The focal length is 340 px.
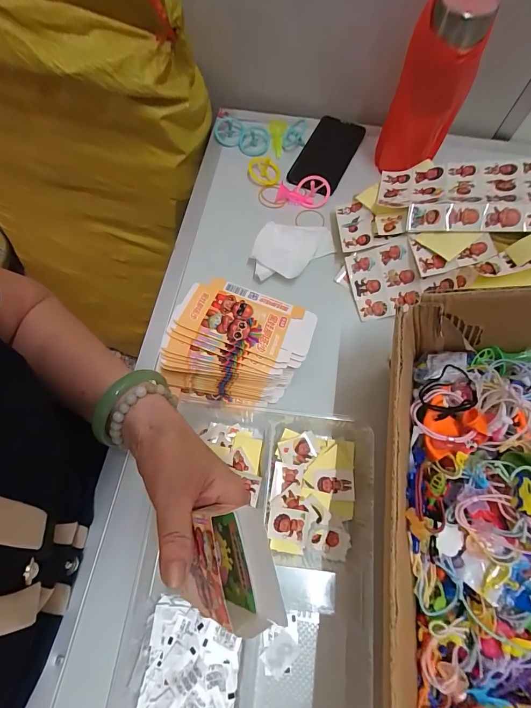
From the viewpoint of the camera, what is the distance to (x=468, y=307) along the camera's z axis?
0.957ft

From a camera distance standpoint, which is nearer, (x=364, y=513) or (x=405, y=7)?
(x=364, y=513)

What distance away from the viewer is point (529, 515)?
0.245m

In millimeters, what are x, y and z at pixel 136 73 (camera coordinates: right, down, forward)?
(-161, -349, 424)

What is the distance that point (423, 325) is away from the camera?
0.315 meters

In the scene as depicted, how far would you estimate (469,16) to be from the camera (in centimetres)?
34.7

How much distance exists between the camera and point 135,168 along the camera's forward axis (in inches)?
21.07

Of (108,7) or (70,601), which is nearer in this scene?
(70,601)

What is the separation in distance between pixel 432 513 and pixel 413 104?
489 mm

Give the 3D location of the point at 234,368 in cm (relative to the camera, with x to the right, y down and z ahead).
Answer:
(-3.3, 1.6, 36.4)

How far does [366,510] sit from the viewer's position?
344 mm

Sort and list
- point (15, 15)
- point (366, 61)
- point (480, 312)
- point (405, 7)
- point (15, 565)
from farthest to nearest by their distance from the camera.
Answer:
1. point (366, 61)
2. point (405, 7)
3. point (15, 15)
4. point (480, 312)
5. point (15, 565)

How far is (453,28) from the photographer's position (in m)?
0.360

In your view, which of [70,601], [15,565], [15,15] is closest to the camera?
[15,565]

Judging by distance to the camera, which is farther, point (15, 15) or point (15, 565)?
point (15, 15)

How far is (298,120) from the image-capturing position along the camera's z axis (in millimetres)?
562

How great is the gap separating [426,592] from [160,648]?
9.39 inches

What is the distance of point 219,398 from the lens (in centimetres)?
40.3

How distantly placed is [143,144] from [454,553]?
2.026ft

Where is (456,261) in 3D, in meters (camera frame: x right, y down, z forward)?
(0.219, -0.106, 0.391)

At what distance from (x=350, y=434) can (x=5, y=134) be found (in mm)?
700

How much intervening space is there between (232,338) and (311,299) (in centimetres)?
15.7

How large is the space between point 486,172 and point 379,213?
0.131m
